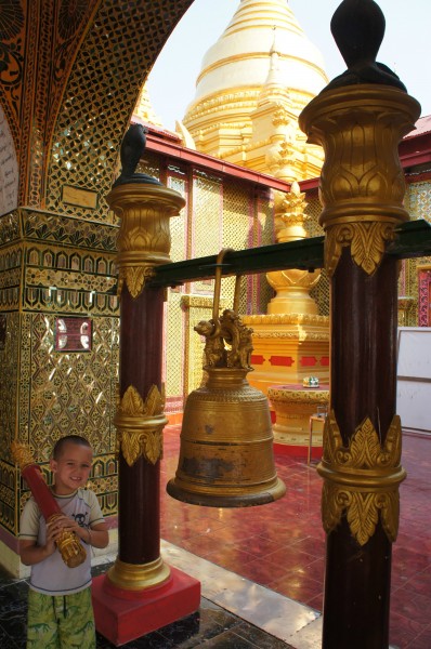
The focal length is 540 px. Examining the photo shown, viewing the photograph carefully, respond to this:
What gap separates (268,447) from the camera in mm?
1896

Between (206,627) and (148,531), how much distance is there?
0.60 meters

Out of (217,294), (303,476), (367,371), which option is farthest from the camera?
(303,476)

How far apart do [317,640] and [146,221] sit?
227cm

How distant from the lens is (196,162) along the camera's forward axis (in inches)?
372

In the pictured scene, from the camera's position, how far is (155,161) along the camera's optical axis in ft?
30.1

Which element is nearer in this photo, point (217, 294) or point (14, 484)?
point (217, 294)

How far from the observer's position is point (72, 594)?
2088mm

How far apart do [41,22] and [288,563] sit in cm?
411

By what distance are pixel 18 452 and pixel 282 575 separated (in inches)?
91.8

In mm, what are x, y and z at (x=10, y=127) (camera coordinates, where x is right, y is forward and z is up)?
(-1445, 3783, 1391)

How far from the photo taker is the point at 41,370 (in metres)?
3.67

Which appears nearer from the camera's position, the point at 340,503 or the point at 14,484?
the point at 340,503

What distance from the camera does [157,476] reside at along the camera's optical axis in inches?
113

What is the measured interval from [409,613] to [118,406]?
2.13 meters

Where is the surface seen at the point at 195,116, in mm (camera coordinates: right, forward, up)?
(-570, 15289, 5931)

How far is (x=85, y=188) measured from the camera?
393 cm

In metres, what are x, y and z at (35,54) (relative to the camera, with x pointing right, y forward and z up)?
(-1.20, 3.59, 1.80)

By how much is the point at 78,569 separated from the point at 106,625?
33.1 inches

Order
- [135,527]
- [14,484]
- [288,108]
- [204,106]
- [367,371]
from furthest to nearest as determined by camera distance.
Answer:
[204,106]
[288,108]
[14,484]
[135,527]
[367,371]

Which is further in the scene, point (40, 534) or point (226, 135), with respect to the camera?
point (226, 135)

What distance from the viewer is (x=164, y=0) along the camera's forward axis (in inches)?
146

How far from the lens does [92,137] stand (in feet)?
13.0
